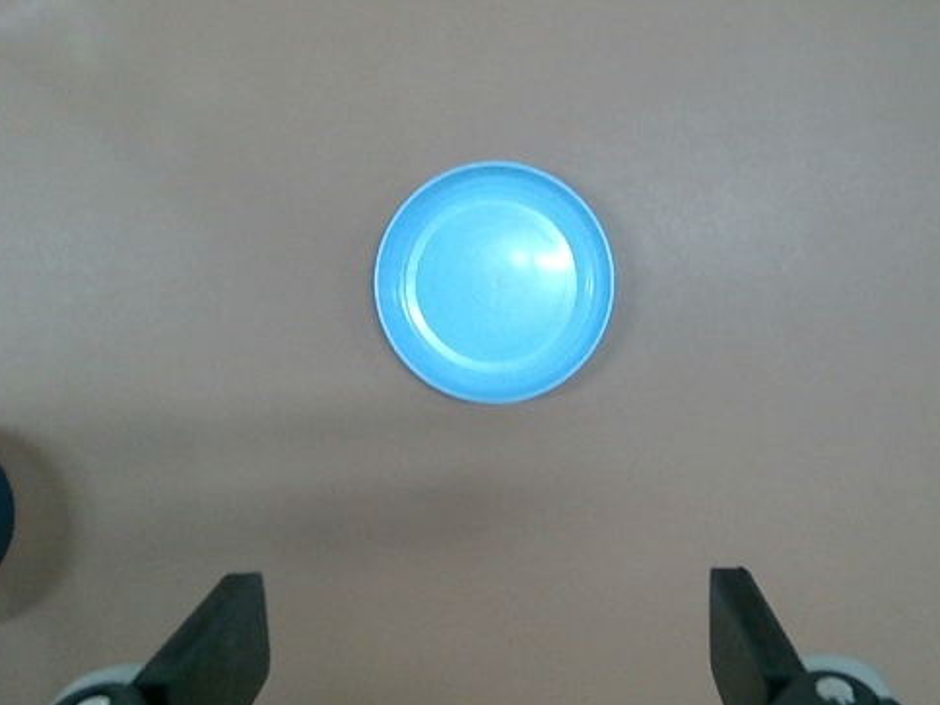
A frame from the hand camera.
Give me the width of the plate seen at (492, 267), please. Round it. I'd estimate 0.20 meters.
